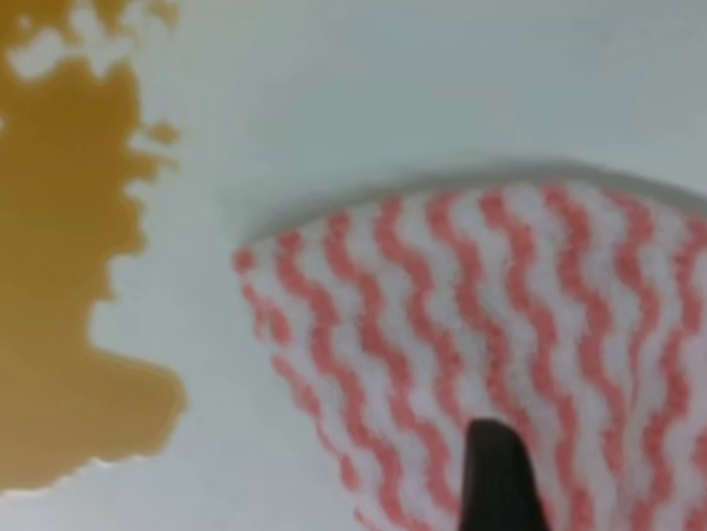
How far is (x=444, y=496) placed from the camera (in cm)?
20.9

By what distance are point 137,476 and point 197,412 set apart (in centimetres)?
2.7

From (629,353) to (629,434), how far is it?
0.071 feet

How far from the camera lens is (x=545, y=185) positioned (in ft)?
0.686

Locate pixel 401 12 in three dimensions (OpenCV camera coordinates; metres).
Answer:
(0.013, -0.068, 0.216)

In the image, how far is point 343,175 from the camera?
0.220 meters

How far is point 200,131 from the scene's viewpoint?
22.5 centimetres

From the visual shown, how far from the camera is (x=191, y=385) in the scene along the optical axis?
0.229 metres

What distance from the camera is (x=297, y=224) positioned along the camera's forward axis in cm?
22.1

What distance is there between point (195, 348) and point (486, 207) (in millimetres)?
92

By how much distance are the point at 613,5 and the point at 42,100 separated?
0.160m

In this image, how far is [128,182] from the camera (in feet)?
0.750

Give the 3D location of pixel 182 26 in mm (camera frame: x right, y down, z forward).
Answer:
(-48, -67, 225)

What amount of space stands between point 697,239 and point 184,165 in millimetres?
138

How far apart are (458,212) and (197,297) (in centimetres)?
7.8

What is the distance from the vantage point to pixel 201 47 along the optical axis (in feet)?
0.735

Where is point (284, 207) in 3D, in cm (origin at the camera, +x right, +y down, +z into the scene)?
(-1.9, -1.6, 22.2)

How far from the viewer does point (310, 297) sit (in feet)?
0.698
